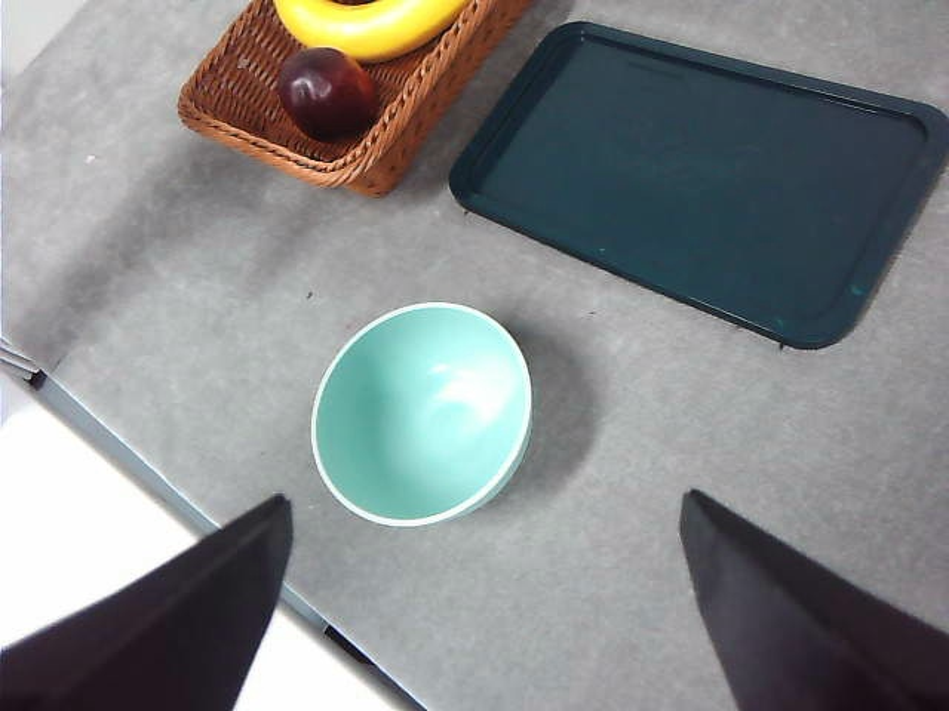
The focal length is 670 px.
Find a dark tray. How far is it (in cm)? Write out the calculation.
Position in the image: (697, 177)
Endpoints: (512, 81), (900, 243)
Span in pixels = sqrt((900 - 512)**2 + (243 - 81)**2) = 420 px
Physical span ~ 27.0 cm
Distance = focal length * physical span / span in pixels = 670 * 27.0 / 420 = 43.1 cm
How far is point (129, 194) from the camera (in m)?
0.558
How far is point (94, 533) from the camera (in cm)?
43.4
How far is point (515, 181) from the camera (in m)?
0.445
